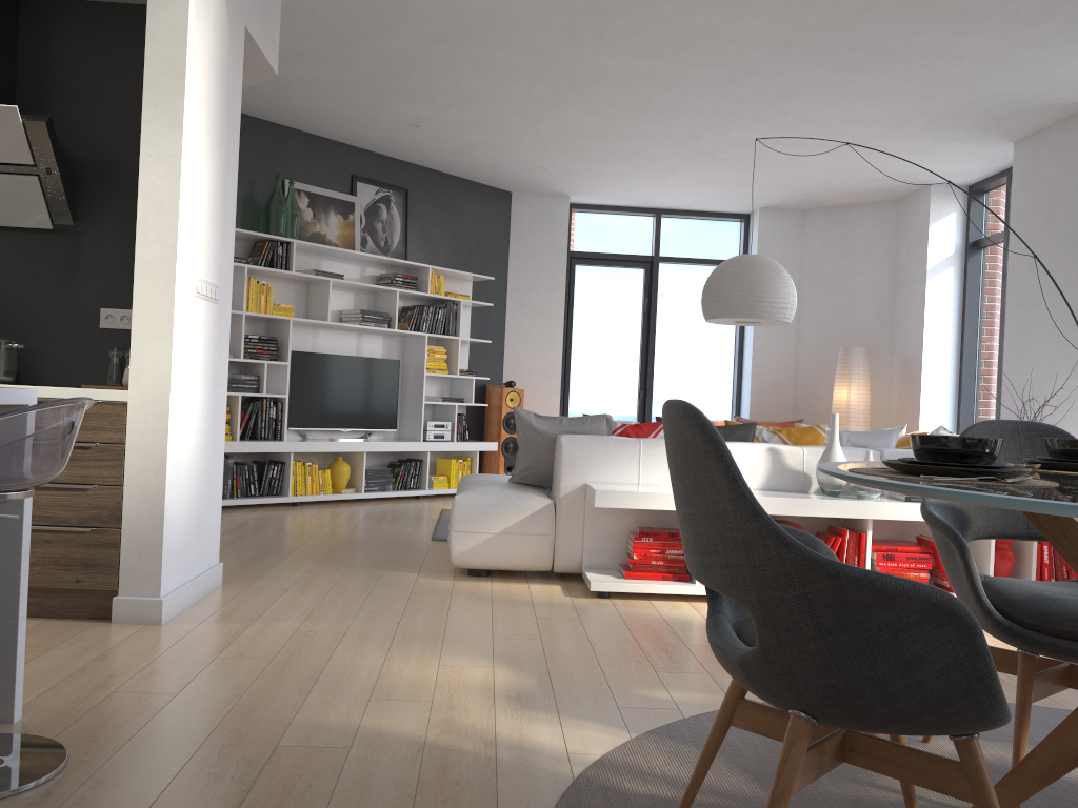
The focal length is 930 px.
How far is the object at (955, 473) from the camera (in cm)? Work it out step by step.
Endpoints: (852, 471), (1035, 471)
True span ≈ 34.1 cm
Span in the image = 1035 − 852 = 183 px
Distance = focal length × true span ÷ span in the image = 930 × 34.1 ÷ 183 = 173.3 cm
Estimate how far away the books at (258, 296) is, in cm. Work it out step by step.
Endpoints: (257, 280), (259, 313)
True span ≈ 25.0 cm
Span in the image = √((259 − 257)² + (313 − 280)²) = 33 px
Distance = focal length × true span ÷ span in the image = 930 × 25.0 ÷ 33 = 704.5 cm
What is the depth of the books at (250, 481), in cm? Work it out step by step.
Endpoints: (250, 462), (251, 496)
True span ≈ 26.2 cm
Span in the image = √((251 − 250)² + (496 − 462)²) = 34 px
Distance = focal length × true span ÷ span in the image = 930 × 26.2 ÷ 34 = 716.6 cm
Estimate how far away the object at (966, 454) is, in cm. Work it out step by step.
Endpoints: (883, 462), (1031, 469)
True span ≈ 27.6 cm
Span in the image = √((1031 − 883)² + (469 − 462)²) = 148 px
Distance = focal length × true span ÷ span in the image = 930 × 27.6 ÷ 148 = 173.4 cm
